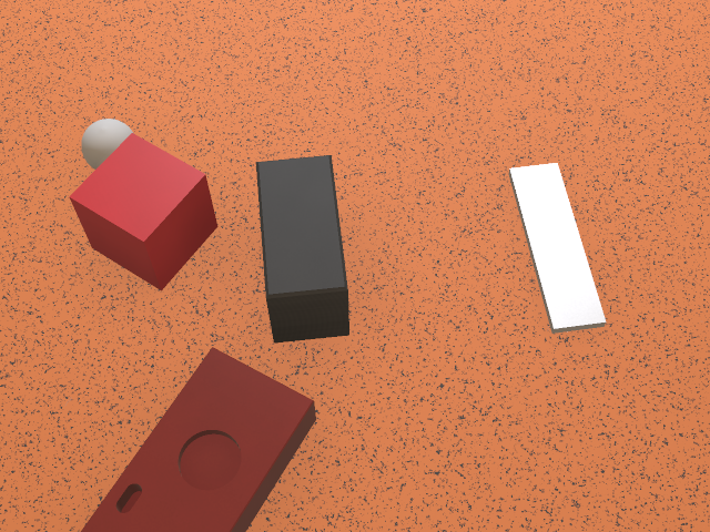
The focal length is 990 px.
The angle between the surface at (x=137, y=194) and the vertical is 90 degrees.
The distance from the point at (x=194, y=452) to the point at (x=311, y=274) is 87 millimeters.
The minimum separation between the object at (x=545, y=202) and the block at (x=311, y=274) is 89 millimeters.
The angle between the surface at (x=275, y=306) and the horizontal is 90 degrees.
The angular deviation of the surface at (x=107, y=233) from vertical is 0 degrees.
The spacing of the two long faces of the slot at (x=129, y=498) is 6 millimeters.
